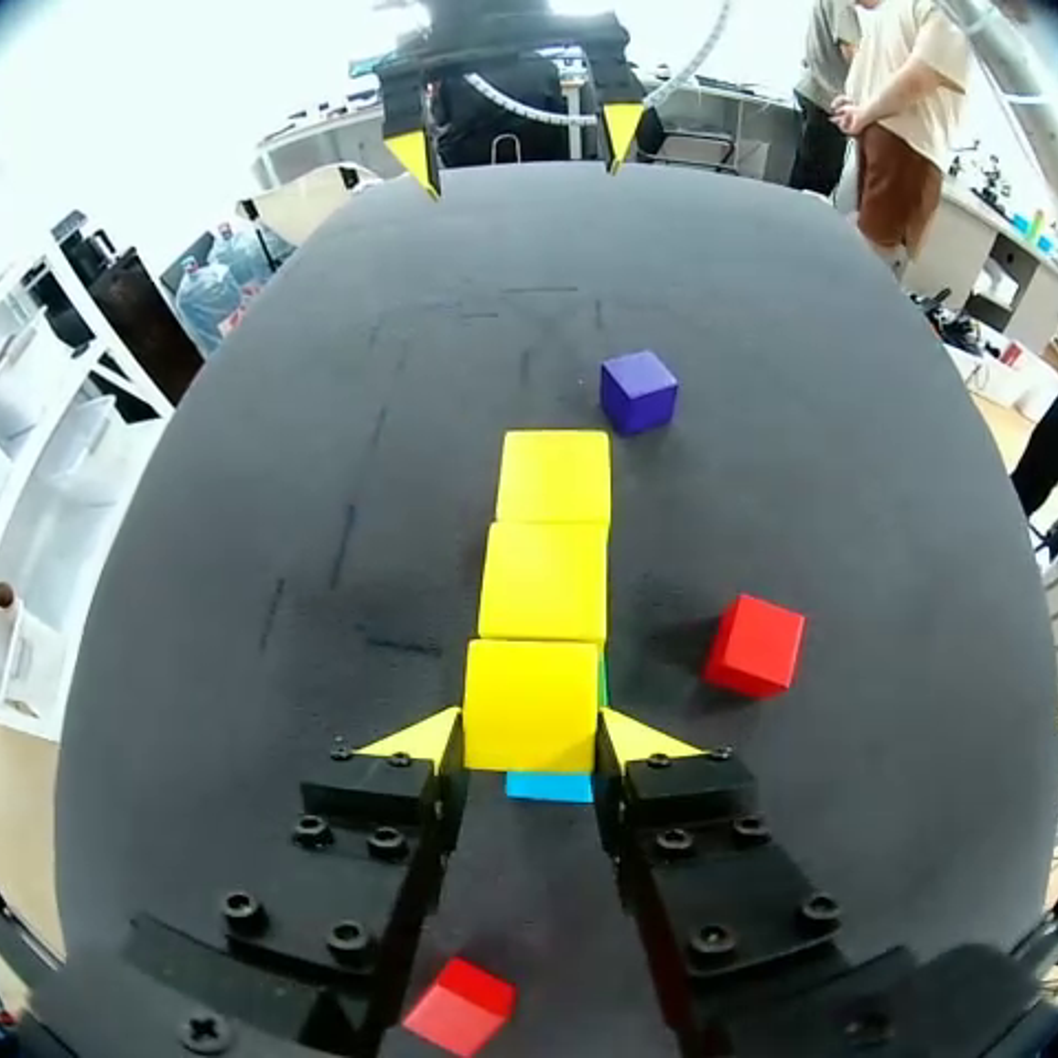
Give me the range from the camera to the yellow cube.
101 mm
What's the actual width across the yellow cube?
31 mm
